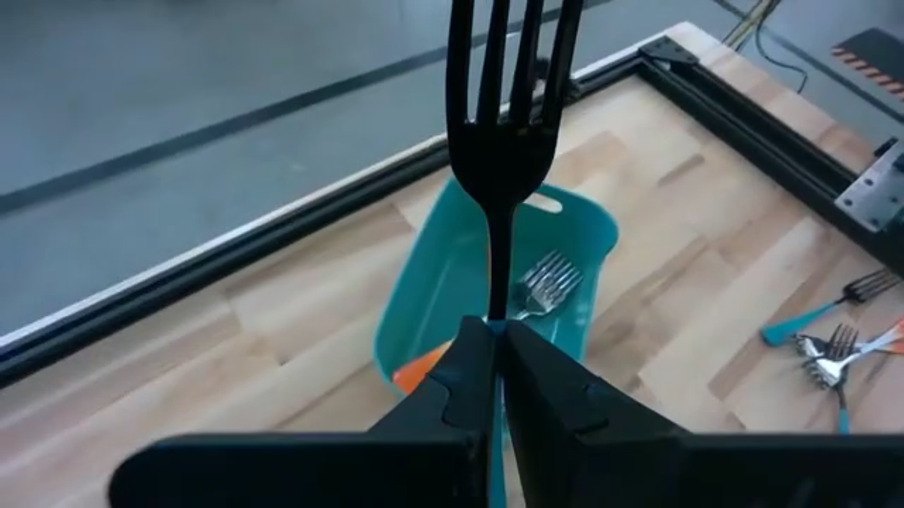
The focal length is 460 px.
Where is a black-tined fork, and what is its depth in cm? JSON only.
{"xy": [500, 146], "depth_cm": 10.7}
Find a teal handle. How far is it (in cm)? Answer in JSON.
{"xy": [777, 332], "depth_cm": 42.2}
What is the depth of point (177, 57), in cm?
177.9
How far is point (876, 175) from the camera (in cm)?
52.4
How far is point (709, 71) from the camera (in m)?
0.612
